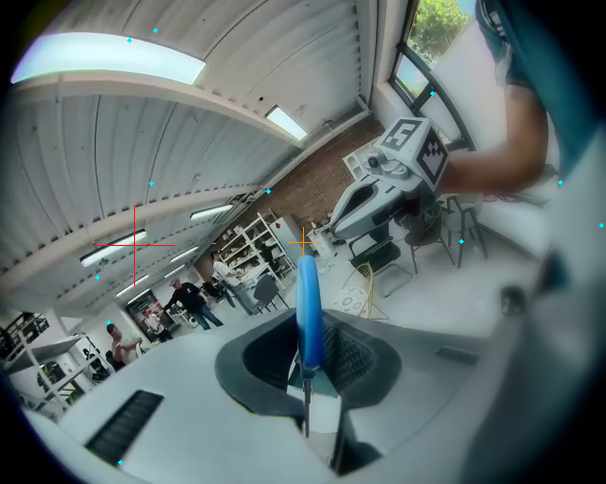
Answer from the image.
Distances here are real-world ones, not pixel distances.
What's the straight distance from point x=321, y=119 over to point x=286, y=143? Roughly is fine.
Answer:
1.6 meters
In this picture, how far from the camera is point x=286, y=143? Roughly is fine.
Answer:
5.0 meters
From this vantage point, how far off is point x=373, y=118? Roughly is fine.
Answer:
4.6 meters
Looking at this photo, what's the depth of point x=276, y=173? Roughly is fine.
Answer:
6.5 meters
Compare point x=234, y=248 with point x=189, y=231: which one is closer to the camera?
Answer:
Point x=189, y=231
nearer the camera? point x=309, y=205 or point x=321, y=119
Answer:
Point x=321, y=119
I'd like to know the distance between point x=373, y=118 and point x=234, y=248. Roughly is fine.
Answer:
10.0 meters
